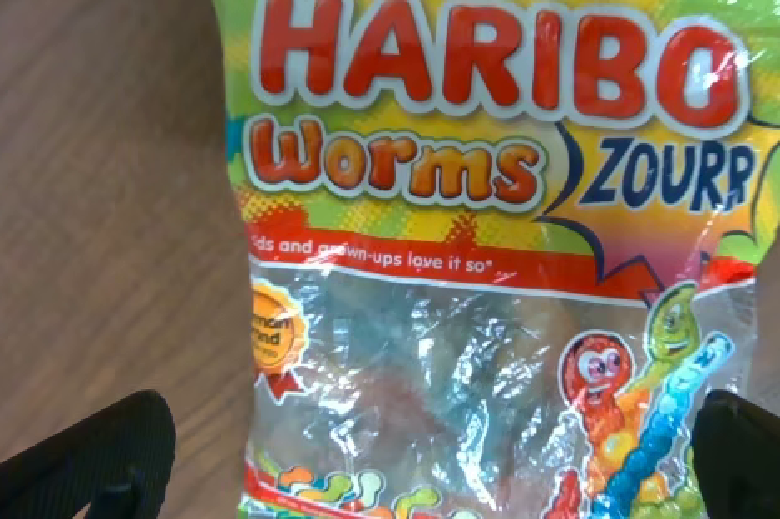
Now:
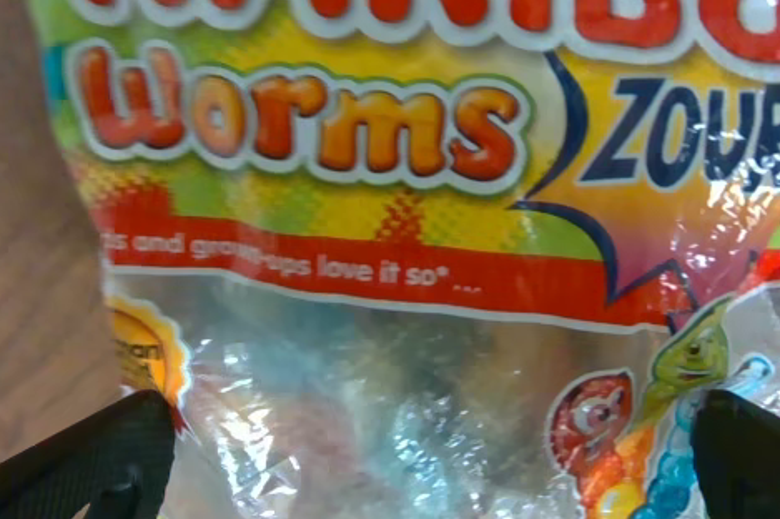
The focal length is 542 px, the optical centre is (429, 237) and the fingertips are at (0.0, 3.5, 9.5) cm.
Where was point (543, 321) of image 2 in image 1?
[556, 295]
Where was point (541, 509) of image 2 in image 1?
[557, 439]
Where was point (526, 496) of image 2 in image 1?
[545, 425]
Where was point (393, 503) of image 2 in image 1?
[452, 433]
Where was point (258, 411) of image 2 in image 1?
[352, 370]
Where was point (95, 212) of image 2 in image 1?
[253, 225]
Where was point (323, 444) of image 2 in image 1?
[400, 392]
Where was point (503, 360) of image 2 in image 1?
[529, 322]
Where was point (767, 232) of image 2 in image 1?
[713, 240]
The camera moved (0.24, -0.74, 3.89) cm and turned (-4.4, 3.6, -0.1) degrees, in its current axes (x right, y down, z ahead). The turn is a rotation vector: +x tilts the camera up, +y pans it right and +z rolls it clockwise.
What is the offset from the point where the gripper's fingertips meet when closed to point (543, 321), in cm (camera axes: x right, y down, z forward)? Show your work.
In image 1: (556, 295)
Lens distortion: small
With the camera's turn undone = (556, 295) rotated by (4.4, -3.6, 0.1) degrees = (520, 253)
Disparity in y = 253 - 321 = -68 px
Pixels from centre = 253 - 237 = 16 px
Depth = (focal length · move down - pixels from centre · move ahead) / disparity = (542 · (-0.74) - 16 · 3.89) / (-68) = (-401.08 - 62.24) / (-68) = -463.32 / (-68) = 6.8 cm
Right of the camera = (x - centre x) · depth / focal length = (543 - 429) · 6.8 / 542 = 1.4 cm
Down from the camera = (y - centre y) · depth / focal length = (321 - 237) · 6.8 / 542 = 1.1 cm
From the fingertips = (right, down, depth) - fingertips = (1.4, 1.1, 6.8) - (0.0, 3.5, 9.5) = (1.4, -2.4, -2.7) cm
Between the fingers? no
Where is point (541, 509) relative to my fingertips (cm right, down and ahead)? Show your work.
In image 1: (557, 439)
Lens distortion: small
With the camera's turn undone = (557, 439) rotated by (4.4, -3.6, 0.1) degrees = (519, 391)
Disparity in y = 391 - 509 = -118 px
Pixels from centre = 391 - 237 = 154 px
Depth = (focal length · move down - pixels from centre · move ahead) / disparity = (542 · (-0.74) - 154 · 3.89) / (-118) = (-401.08 - 599.06) / (-118) = -1000.14 / (-118) = 8.5 cm
Right of the camera = (x - centre x) · depth / focal length = (541 - 429) · 8.5 / 542 = 1.8 cm
Down from the camera = (y - centre y) · depth / focal length = (509 - 237) · 8.5 / 542 = 4.3 cm
From the fingertips = (right, down, depth) - fingertips = (1.8, 4.3, 8.5) - (0.0, 3.5, 9.5) = (1.8, 0.8, -1.0) cm
Between the fingers? yes
